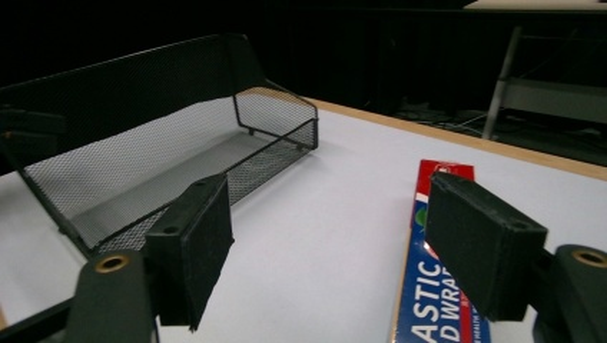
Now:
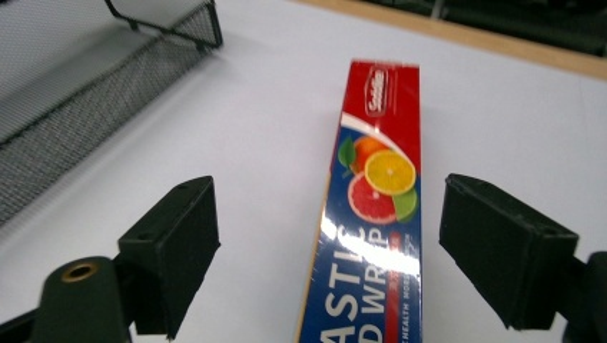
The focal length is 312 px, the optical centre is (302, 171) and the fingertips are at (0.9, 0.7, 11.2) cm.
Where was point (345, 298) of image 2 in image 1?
[428, 307]
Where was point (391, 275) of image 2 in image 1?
[462, 296]
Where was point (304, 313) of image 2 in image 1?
[397, 314]
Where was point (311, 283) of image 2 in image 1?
[402, 295]
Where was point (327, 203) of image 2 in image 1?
[409, 247]
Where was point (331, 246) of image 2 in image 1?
[414, 274]
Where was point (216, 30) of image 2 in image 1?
[315, 138]
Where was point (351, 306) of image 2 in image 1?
[433, 312]
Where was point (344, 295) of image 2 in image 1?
[427, 305]
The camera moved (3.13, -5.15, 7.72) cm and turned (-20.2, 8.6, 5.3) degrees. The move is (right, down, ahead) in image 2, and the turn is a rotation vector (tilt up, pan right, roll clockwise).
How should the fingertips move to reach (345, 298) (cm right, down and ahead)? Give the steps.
In image 1: (428, 307)
Lens distortion: small
Corrected for the turn = (428, 307) rotated by (20.2, -8.6, -5.3) degrees = (374, 178)
Disparity in y = 178 − 298 = -120 px
Pixels from centre = 178 − 171 = 7 px
Depth = (focal length × move down − pixels from centre × move ahead) ÷ disparity = (312 × (-5.15) − 7 × 7.72) ÷ (-120) = (-1606.8 − 54.04) ÷ (-120) = -1660.84 ÷ (-120) = 13.8 cm
Right of the camera = (x − centre x) × depth ÷ focal length = (345 − 302) × 13.8 ÷ 312 = 1.9 cm
Down from the camera = (y − centre y) × depth ÷ focal length = (298 − 171) × 13.8 ÷ 312 = 5.6 cm
From the fingertips = (right, down, depth) − fingertips = (1.9, 5.6, 13.8) − (0.9, 0.7, 11.2) = (1.0, 4.9, 2.6) cm
Is that point where the fingertips would close? no
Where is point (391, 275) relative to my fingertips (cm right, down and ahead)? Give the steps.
In image 1: (462, 296)
Lens distortion: small
Corrected for the turn = (462, 296) rotated by (20.2, -8.6, -5.3) degrees = (403, 165)
Disparity in y = 165 − 275 = -110 px
Pixels from centre = 165 − 171 = -6 px
Depth = (focal length × move down − pixels from centre × move ahead) ÷ disparity = (312 × (-5.15) − (-6) × 7.72) ÷ (-110) = (-1606.8 − (-46.32)) ÷ (-110) = -1560.48 ÷ (-110) = 14.2 cm
Right of the camera = (x − centre x) × depth ÷ focal length = (391 − 302) × 14.2 ÷ 312 = 4.1 cm
Down from the camera = (y − centre y) × depth ÷ focal length = (275 − 171) × 14.2 ÷ 312 = 4.7 cm
From the fingertips = (right, down, depth) − fingertips = (4.1, 4.7, 14.2) − (0.9, 0.7, 11.2) = (3.2, 4.0, 3.0) cm
Is that point where the fingertips would close? no
